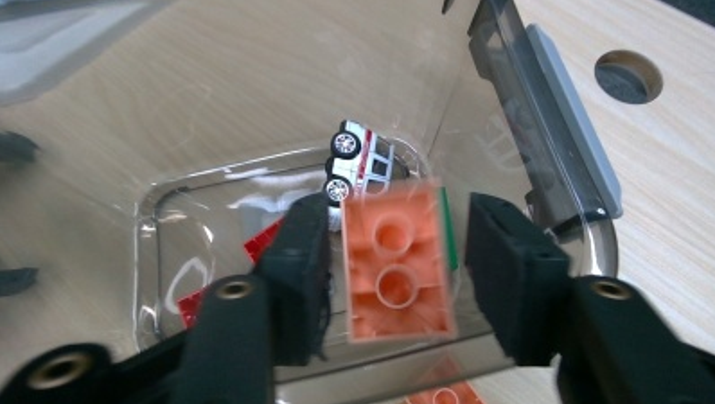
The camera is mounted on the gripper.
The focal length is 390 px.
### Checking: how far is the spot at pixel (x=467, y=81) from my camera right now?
That's 17.9 cm.

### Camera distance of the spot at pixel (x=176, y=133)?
I'd estimate 28.3 cm.

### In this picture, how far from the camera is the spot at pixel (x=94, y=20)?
It's about 16.4 cm away.

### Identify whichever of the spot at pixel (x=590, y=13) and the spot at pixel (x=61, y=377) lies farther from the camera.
The spot at pixel (x=590, y=13).

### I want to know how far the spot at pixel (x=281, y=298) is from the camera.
Maybe 7.3 cm.

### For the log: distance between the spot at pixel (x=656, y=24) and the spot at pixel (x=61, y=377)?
Approximately 41.0 cm.

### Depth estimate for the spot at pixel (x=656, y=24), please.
Approximately 30.3 cm.

